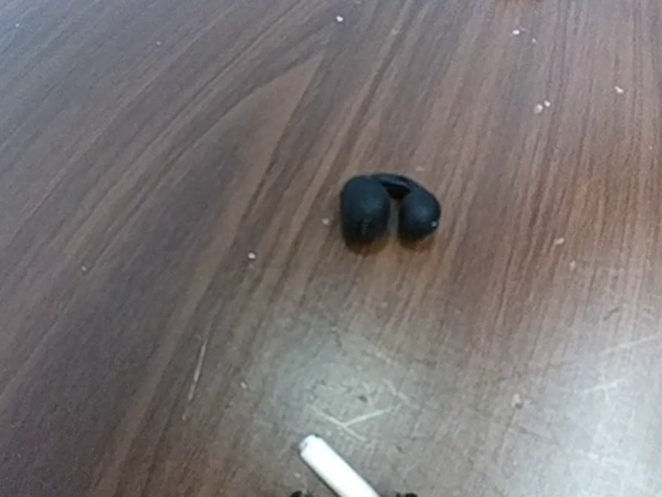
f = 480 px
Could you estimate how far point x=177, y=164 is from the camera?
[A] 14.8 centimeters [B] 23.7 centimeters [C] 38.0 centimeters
A
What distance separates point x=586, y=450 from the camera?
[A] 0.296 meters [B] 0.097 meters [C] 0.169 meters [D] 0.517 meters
B
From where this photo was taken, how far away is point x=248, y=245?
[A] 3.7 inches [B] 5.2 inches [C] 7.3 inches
B
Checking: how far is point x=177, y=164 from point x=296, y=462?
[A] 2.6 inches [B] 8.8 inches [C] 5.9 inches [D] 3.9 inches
D
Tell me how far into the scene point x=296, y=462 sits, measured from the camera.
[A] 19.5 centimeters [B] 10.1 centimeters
B
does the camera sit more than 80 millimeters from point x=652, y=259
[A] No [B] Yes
B
